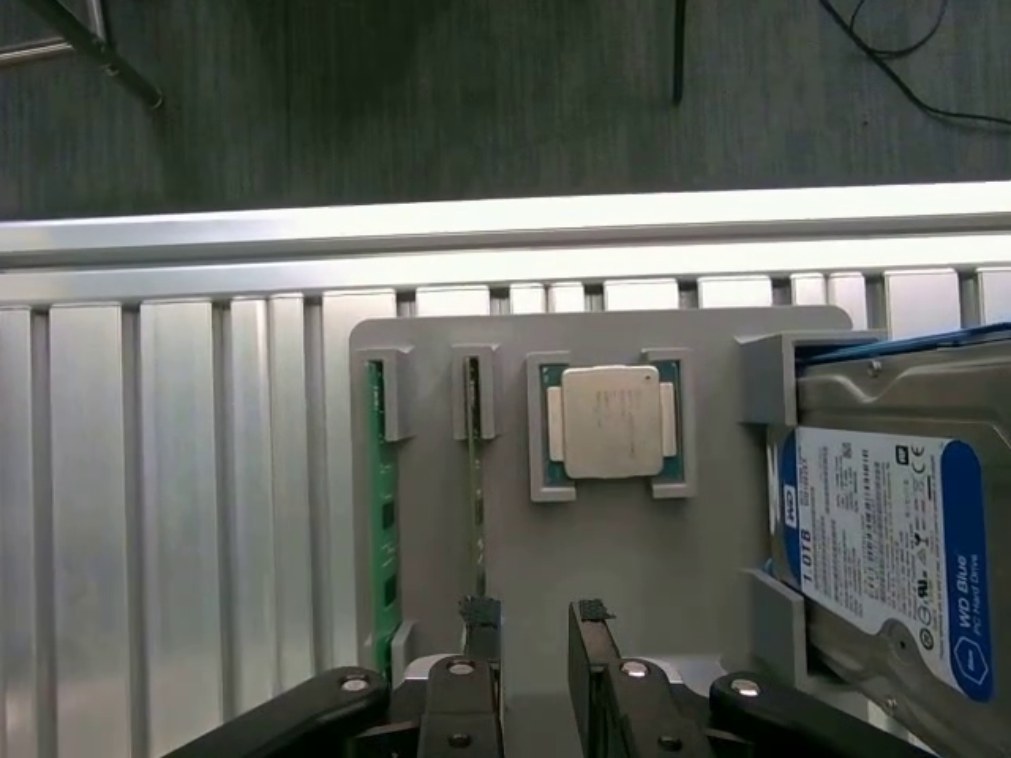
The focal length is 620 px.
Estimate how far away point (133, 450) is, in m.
0.265
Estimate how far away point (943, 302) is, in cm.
26.3
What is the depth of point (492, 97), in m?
1.122
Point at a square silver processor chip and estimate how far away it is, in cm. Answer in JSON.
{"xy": [612, 411], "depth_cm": 24.1}
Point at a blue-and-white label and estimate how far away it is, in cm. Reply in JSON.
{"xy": [879, 509], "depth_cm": 17.3}
